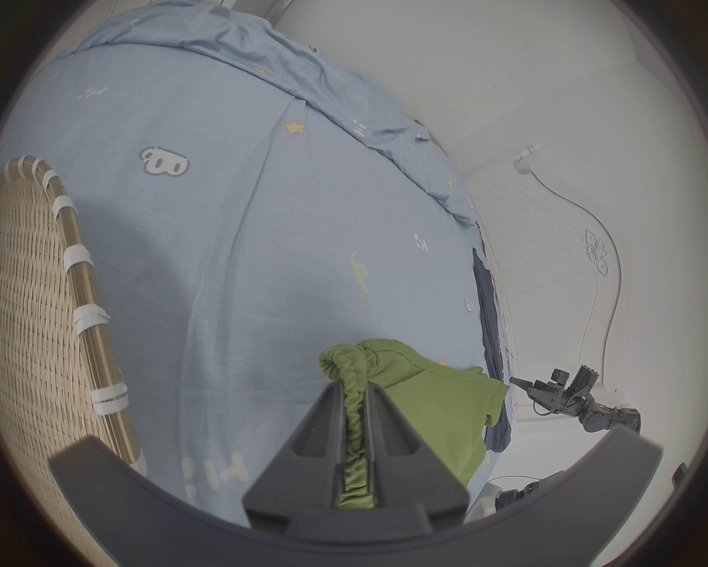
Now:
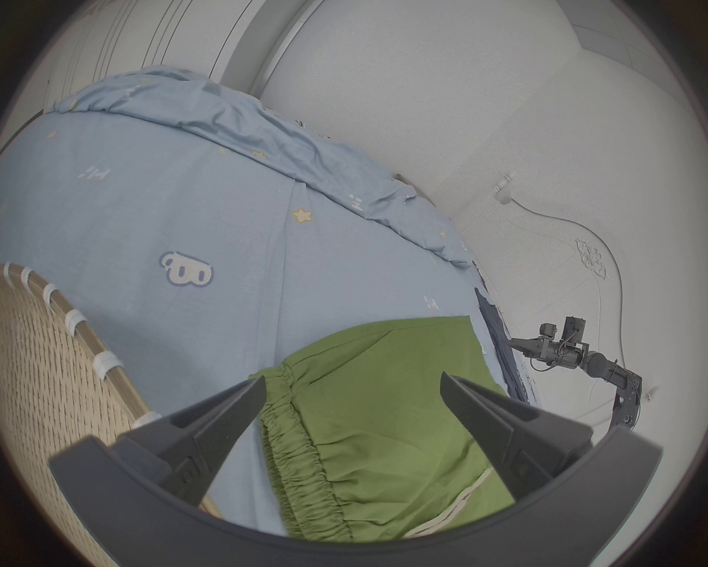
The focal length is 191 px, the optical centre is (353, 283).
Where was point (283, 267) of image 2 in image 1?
[262, 168]
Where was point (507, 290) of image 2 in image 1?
[506, 260]
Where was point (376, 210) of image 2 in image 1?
[379, 141]
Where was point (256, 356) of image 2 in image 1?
[214, 243]
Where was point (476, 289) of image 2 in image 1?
[474, 250]
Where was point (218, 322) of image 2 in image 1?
[183, 208]
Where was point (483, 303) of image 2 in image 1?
[478, 264]
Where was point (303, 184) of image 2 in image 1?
[303, 101]
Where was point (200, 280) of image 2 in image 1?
[175, 171]
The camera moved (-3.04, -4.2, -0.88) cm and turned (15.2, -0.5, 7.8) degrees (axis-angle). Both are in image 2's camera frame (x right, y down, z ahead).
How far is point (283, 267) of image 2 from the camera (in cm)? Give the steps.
Same point in image 1: (262, 168)
Lens distortion: too large to triangulate
Depth ~ 21.3 cm
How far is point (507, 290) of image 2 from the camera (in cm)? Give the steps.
Same point in image 1: (506, 260)
Lens distortion: too large to triangulate
Depth ~ 84.6 cm
